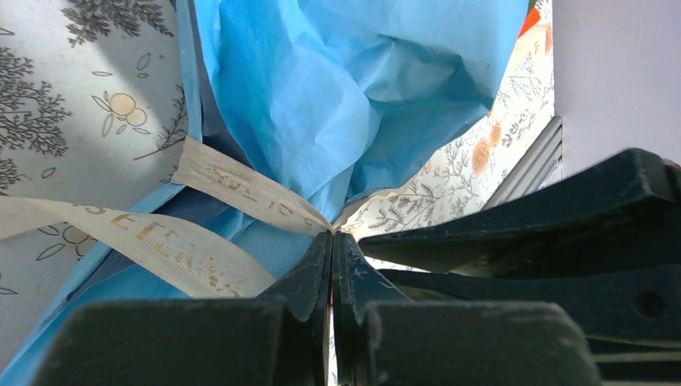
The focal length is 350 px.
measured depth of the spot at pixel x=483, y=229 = 14.5 cm.
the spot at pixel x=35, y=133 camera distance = 13.7 cm.
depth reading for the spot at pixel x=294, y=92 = 13.4 cm.
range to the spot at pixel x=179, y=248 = 12.5 cm.
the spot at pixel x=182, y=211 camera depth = 15.7 cm.
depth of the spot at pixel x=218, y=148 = 15.5 cm.
